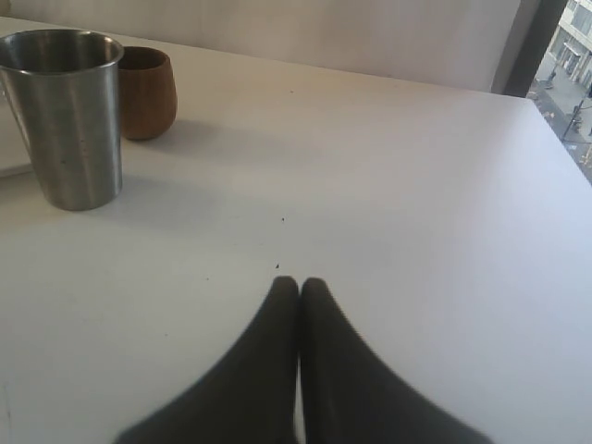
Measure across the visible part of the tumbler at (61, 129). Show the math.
Actual size ≈ 13.4 cm
Opposite edges: (61, 30), (61, 208)
Size in the image = 208 - 30 = 178 px
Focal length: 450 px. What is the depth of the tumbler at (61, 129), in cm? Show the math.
Distance = focal length × actual size / size in the image = 450 × 13.4 / 178 = 33.9 cm
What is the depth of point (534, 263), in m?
0.376
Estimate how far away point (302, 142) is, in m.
0.495
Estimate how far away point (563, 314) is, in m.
0.332
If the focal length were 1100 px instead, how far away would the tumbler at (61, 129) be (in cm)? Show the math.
Distance = focal length × actual size / size in the image = 1100 × 13.4 / 178 = 82.8 cm
